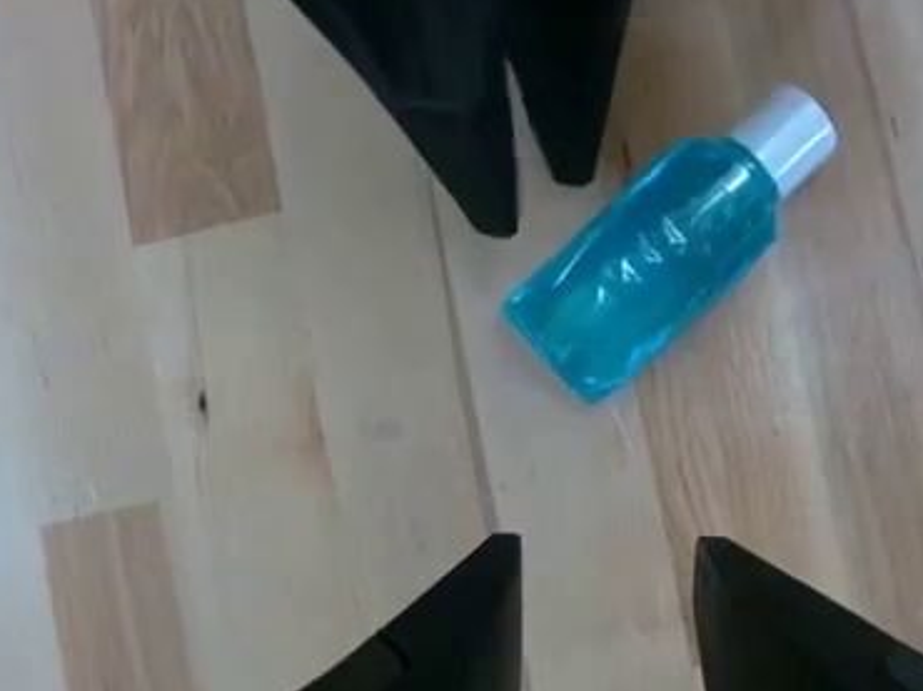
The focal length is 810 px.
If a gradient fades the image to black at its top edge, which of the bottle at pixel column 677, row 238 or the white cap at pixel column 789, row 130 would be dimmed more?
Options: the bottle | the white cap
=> the white cap
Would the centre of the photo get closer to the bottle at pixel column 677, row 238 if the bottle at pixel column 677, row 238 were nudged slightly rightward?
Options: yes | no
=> no
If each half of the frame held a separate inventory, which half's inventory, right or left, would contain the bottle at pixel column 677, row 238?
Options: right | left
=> right
